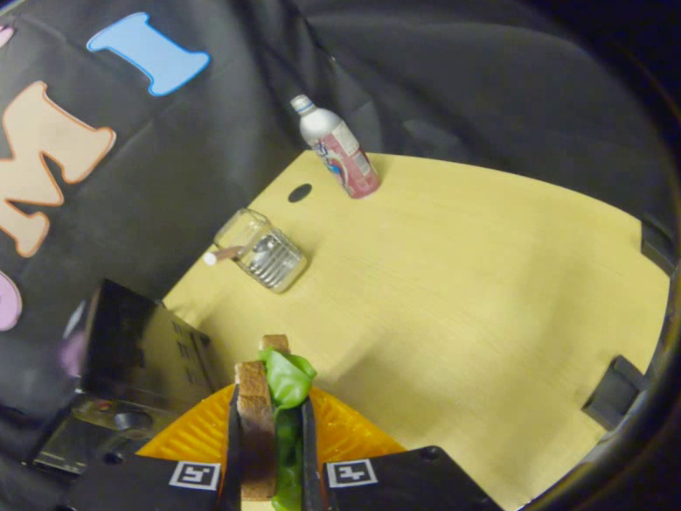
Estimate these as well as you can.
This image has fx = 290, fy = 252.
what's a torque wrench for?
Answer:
It tightens bolts and nuts to a specific torque.
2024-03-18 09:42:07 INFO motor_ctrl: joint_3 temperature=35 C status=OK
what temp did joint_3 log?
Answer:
Joint_3 logged a temperature of 35 C.
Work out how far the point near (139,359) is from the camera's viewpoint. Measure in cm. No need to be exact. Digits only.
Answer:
20
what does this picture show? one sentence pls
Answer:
It shows a gripper holding a sandwich-like item near a yellow tabletop that has a bottle and a glass container on it.
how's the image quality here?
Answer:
A bit soft and grainy
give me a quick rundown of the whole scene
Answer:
A gripper is holding bread slices with green leafy filling, with something orange and ridged behind it. On the pale yellow tabletop are a clear glass container and a pink and white bottle, with a black appliance off to the left. Dark fabric with big colorful cutout letters hangs behind the table.
